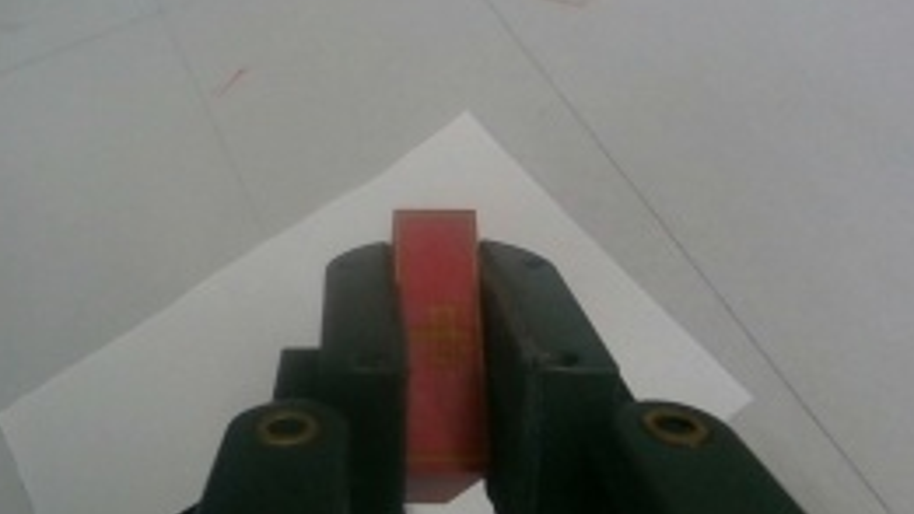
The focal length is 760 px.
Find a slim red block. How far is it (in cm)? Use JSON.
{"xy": [435, 288], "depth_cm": 9.9}
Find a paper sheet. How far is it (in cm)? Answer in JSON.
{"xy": [113, 431], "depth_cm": 17.8}
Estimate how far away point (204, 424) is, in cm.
17.7
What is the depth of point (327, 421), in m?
0.07
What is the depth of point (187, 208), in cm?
20.8
